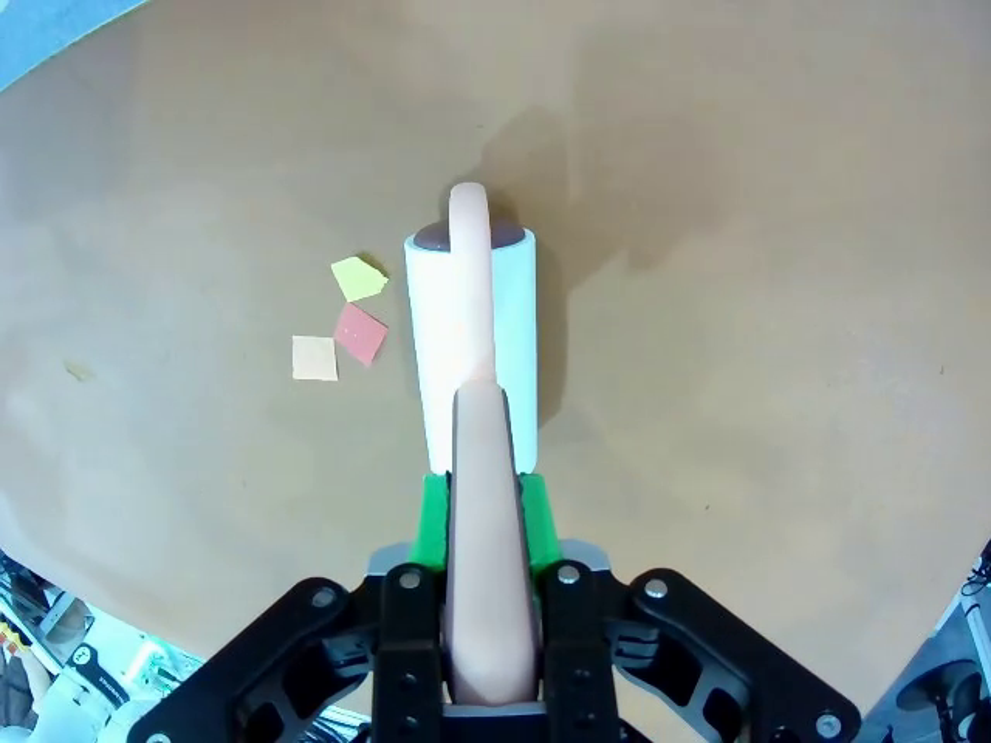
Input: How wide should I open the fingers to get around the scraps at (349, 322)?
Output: approximately 1.0 inches
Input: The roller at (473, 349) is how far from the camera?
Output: approximately 7.5 inches
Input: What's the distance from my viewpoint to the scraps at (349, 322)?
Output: approximately 10.5 inches
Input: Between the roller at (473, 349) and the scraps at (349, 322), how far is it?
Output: approximately 4.0 inches
